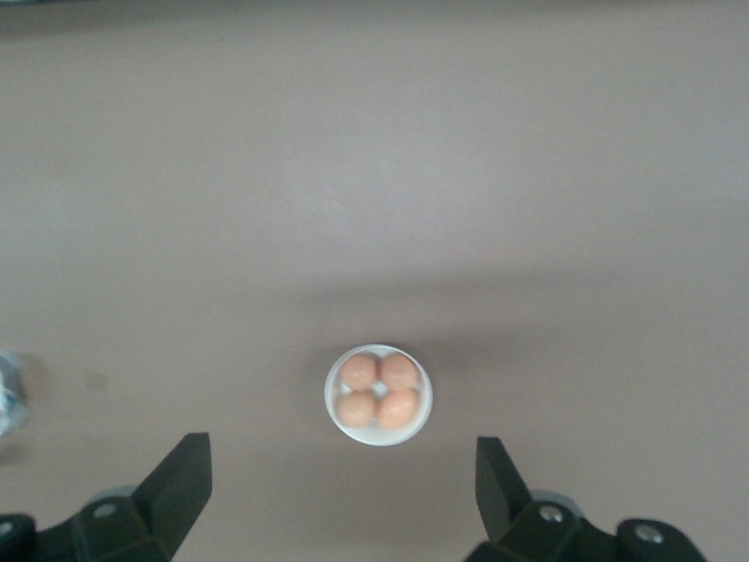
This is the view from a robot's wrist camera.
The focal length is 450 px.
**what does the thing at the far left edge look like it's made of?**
clear, shiny plastic, by the look of it

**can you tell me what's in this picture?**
a small white dish holding four light brown egg-like things sits on a plain greyish-beige surface, with black gripper parts at the bottom and a bit of something clear and shiny at the left edge.

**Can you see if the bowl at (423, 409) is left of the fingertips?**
no

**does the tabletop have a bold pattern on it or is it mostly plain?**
it's mostly plain, with just some soft shadows and a bit of shine.

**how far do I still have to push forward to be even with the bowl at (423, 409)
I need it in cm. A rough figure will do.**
34 cm

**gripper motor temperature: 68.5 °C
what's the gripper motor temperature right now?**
68.5 °c

